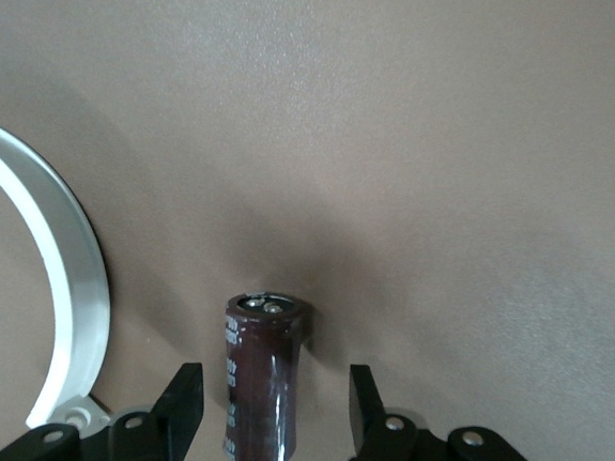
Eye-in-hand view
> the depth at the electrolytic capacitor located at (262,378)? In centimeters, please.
Roughly 14.7 centimeters from the viewpoint.
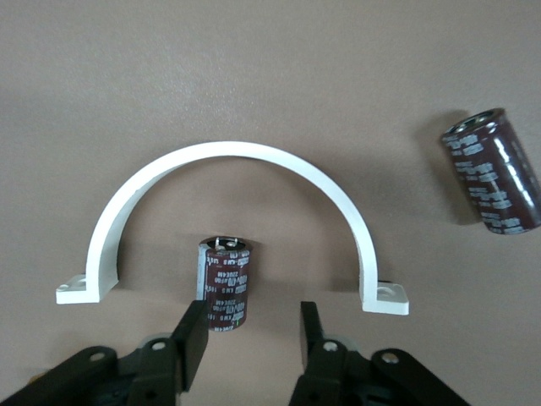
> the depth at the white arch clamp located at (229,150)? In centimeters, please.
Roughly 16.5 centimeters from the viewpoint.
